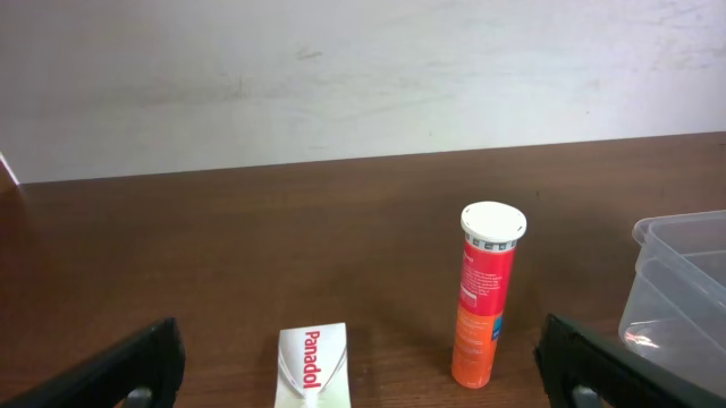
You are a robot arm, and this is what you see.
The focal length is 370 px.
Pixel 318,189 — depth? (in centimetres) 53.6 cm
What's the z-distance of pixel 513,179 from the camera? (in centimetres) 53.0 cm
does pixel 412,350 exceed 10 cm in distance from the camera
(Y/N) Y
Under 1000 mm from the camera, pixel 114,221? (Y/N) Y
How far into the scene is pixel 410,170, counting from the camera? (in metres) 0.576 m
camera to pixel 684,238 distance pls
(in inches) 10.0 in
